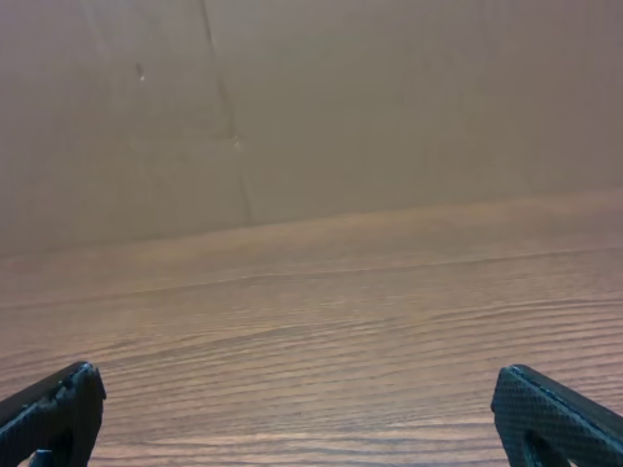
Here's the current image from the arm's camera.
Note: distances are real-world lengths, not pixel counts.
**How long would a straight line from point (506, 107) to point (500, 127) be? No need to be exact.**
Roughly 0.03 meters

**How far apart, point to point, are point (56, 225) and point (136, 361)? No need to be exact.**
Roughly 0.36 meters

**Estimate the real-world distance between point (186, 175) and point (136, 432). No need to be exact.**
Roughly 0.37 meters

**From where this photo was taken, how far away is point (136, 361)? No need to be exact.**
Roughly 0.39 meters

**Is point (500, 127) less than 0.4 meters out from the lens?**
No

